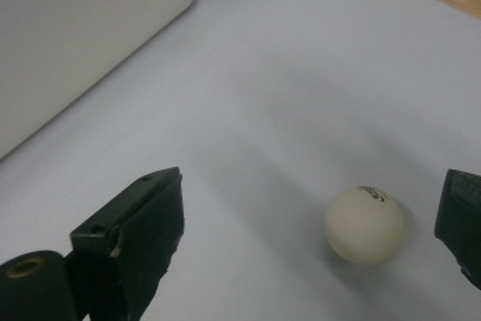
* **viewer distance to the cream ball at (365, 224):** 14.3 cm
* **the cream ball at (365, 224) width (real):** 3.9 cm
